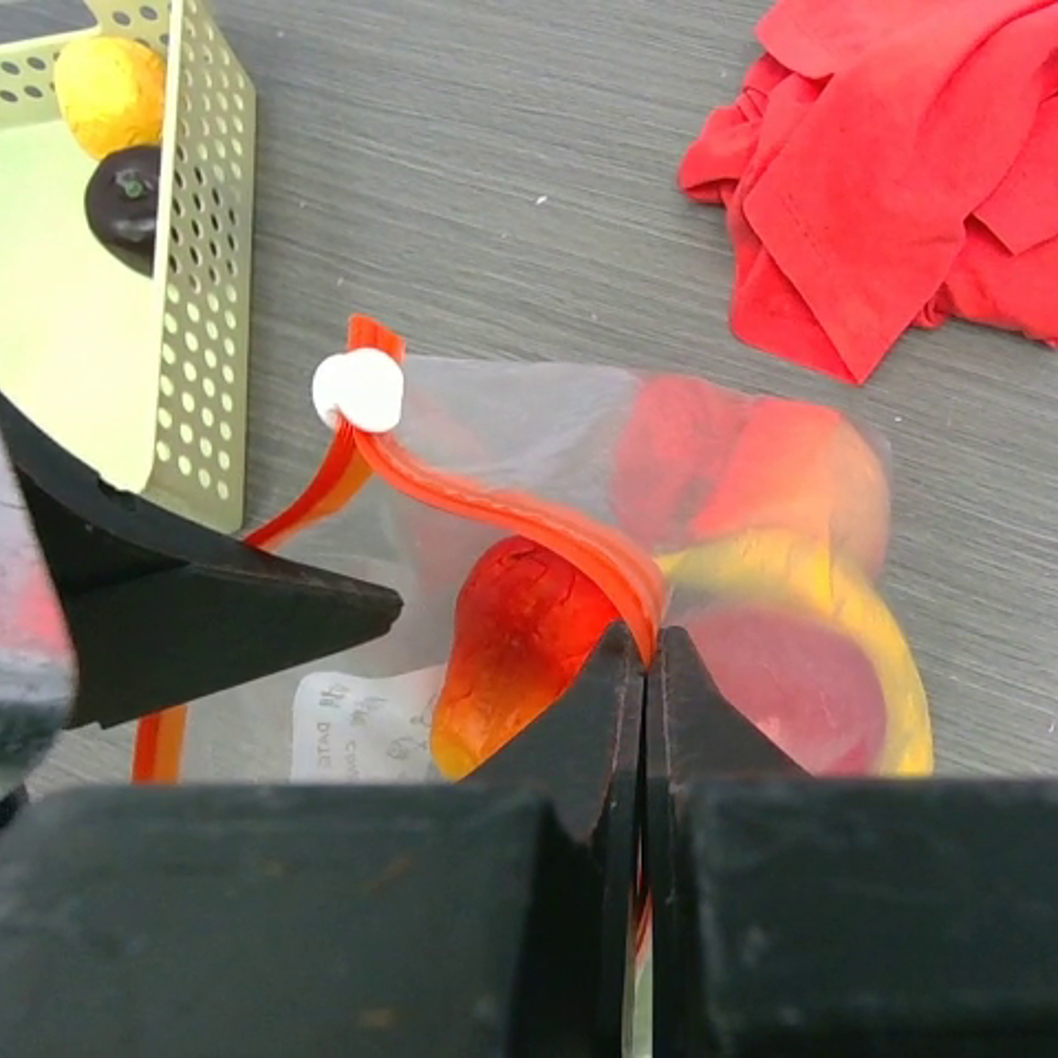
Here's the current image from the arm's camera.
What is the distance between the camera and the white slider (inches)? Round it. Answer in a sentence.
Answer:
Looking through the camera, the white slider is about 6 in away.
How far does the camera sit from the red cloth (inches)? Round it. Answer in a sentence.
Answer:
The red cloth sits 13 in from the camera.
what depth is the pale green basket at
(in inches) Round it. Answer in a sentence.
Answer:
The depth of the pale green basket is 17 in.
